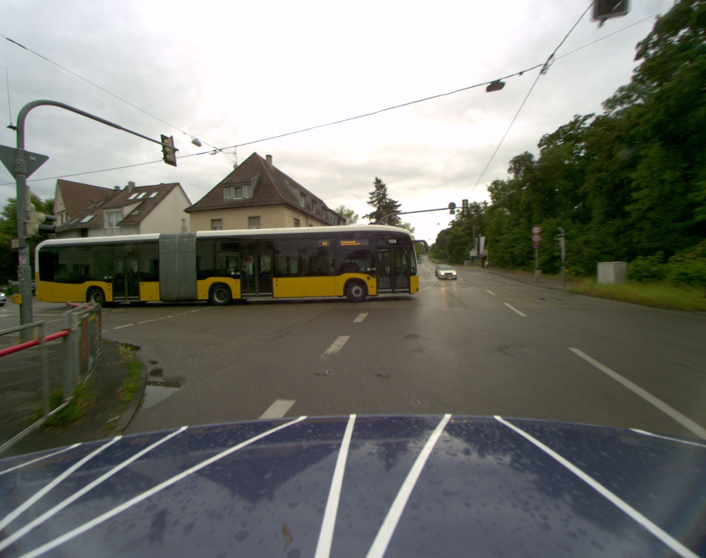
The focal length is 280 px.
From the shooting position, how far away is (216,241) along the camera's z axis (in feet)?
39.6

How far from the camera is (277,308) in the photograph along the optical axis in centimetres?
1166

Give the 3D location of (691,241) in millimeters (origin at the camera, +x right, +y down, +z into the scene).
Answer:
(18517, -2060, 15311)

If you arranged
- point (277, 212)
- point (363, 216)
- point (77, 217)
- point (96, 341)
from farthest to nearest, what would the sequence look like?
point (363, 216), point (77, 217), point (277, 212), point (96, 341)

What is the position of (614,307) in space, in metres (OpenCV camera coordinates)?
(8.58, 0.94, 9.24)

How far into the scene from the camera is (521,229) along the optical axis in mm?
35717

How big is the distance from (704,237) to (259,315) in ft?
75.4

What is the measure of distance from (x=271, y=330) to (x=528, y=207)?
43.0 meters

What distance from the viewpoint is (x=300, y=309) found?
1119cm

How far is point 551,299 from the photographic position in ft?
37.9

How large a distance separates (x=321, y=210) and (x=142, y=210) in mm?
19546

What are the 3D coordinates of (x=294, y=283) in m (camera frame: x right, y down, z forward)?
(-2.54, 0.19, 12.05)

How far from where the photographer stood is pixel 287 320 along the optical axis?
29.4ft

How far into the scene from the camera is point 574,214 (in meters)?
38.0

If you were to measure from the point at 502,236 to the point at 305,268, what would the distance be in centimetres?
3759

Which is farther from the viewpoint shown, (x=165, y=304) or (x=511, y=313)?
(x=165, y=304)

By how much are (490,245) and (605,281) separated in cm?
4157

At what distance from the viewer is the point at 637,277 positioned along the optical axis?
11144 mm

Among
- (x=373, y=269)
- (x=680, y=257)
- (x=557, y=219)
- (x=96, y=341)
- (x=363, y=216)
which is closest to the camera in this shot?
(x=96, y=341)

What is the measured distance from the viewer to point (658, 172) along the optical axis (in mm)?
16591

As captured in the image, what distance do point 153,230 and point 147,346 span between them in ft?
96.1

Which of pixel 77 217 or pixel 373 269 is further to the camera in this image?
pixel 77 217

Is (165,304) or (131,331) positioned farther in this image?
(165,304)
